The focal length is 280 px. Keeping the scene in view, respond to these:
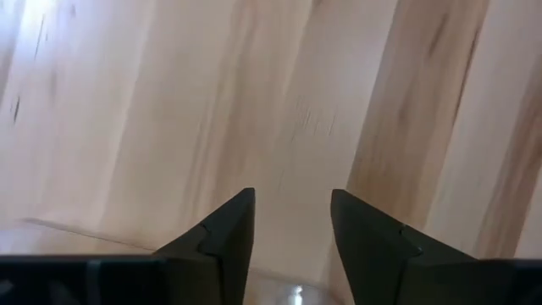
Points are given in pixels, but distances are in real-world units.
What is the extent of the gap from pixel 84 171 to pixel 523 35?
241mm

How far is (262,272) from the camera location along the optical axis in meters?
0.148

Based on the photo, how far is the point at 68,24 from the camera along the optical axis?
6.25 inches

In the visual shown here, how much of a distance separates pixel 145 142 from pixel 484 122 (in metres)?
0.177

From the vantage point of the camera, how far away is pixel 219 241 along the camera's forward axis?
0.063 meters

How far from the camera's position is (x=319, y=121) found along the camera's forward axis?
142 millimetres

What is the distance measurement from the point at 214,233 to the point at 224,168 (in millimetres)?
84

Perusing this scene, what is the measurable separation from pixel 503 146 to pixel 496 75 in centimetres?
3.5

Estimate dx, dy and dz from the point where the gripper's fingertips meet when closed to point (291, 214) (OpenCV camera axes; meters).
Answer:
(0.000, 0.013, 0.036)

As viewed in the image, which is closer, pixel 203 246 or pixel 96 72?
pixel 203 246

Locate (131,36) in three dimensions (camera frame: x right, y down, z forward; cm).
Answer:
(-8.0, -6.7, 15.4)

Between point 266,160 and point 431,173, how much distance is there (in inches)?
3.29

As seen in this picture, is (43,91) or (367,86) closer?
(367,86)

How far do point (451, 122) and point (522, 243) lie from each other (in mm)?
68

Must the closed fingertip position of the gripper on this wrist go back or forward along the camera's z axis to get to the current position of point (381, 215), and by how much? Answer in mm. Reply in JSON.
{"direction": "back", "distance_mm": 30}

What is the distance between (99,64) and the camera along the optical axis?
0.516ft

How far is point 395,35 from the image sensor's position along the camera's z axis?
0.136m

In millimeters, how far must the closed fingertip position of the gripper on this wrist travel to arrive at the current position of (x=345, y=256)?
29

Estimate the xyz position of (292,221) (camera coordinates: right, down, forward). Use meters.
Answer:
(0.010, 0.035, 0.146)

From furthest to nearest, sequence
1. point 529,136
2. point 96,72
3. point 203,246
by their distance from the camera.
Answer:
point 96,72
point 529,136
point 203,246

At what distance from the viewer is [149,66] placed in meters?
0.153

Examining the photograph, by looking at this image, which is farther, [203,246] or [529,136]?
[529,136]

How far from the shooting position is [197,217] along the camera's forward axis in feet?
0.500

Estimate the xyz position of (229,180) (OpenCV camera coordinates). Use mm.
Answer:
(-24, 14, 150)

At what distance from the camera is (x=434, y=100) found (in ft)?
0.442

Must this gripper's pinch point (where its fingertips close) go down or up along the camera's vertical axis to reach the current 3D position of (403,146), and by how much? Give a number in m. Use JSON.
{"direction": "up", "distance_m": 0.023}

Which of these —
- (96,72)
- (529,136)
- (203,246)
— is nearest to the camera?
(203,246)
